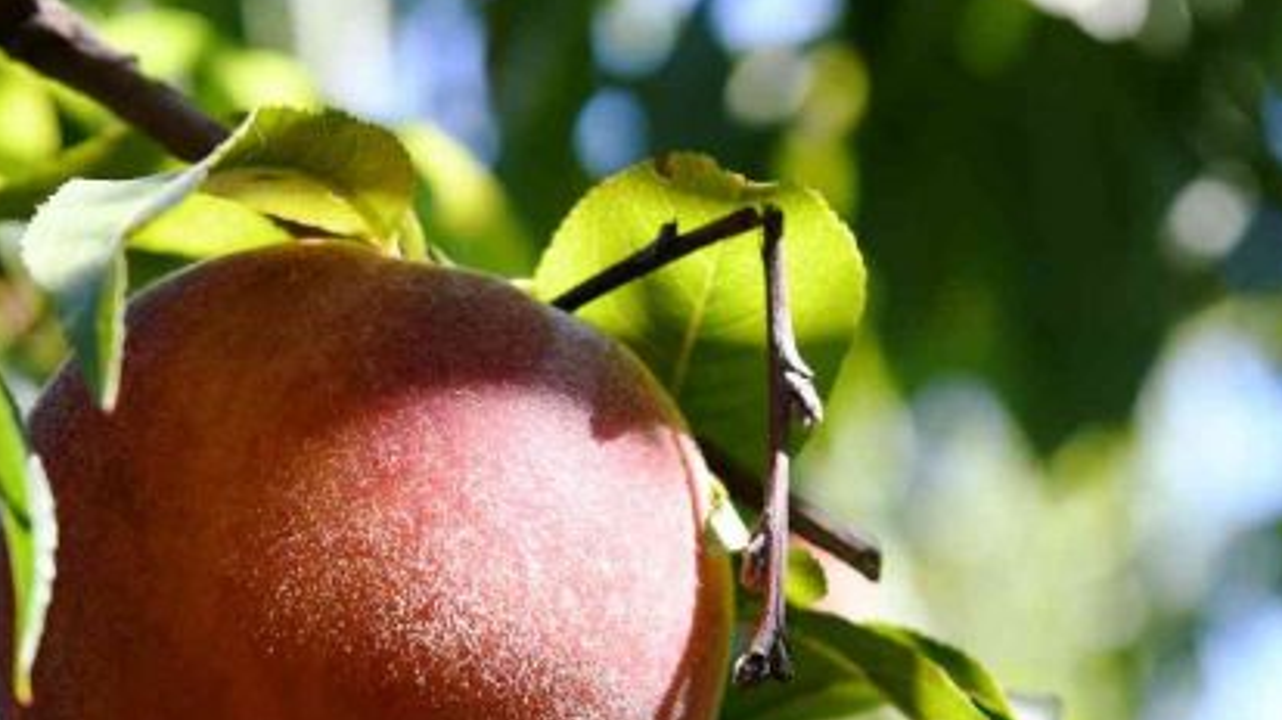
Not the length, the width: how wide is the green leaf at (x=240, y=172)? No need to be exact.
roughly 23 mm
Farther one, the tree branch at (x=48, y=32) or the green leaf at (x=240, y=172)?
the tree branch
